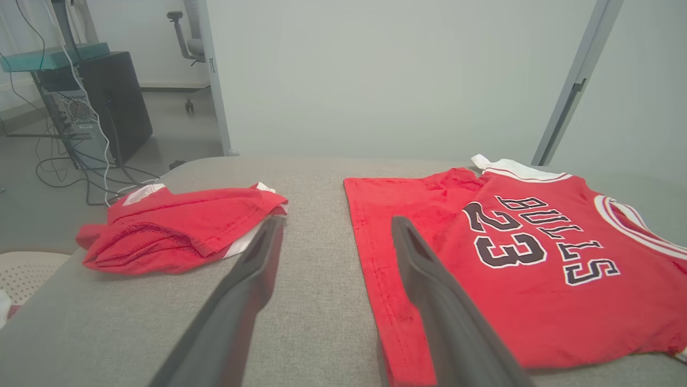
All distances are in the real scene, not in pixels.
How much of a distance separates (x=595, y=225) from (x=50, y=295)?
63.6 centimetres

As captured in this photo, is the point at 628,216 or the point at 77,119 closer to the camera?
the point at 628,216

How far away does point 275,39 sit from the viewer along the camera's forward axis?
0.715 metres

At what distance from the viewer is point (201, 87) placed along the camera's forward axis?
2.748 m

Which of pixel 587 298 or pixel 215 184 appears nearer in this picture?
pixel 587 298

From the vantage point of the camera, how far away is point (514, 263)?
291 millimetres

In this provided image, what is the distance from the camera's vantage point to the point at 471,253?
295 mm

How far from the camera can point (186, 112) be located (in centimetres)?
218.7

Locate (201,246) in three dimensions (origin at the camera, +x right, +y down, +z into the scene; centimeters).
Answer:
(-14.7, 5.5, 27.6)

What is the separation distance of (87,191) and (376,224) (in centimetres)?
138.5

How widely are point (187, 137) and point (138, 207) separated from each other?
1.672m

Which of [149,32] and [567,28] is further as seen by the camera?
[149,32]

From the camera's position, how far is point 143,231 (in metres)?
0.279

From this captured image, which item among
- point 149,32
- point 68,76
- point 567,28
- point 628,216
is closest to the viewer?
point 628,216

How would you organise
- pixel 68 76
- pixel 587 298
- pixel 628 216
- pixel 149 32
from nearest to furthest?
1. pixel 587 298
2. pixel 628 216
3. pixel 68 76
4. pixel 149 32

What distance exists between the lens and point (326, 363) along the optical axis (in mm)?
213

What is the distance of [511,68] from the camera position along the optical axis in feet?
2.407

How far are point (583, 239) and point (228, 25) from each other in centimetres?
84.9

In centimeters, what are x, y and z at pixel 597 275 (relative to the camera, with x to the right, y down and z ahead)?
(26.5, 8.5, 27.2)

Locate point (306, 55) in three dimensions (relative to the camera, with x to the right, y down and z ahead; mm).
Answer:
(-97, -363, 735)

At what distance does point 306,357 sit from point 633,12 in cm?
105.3

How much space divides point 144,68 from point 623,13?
3.397 m

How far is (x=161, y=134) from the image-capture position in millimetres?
1772
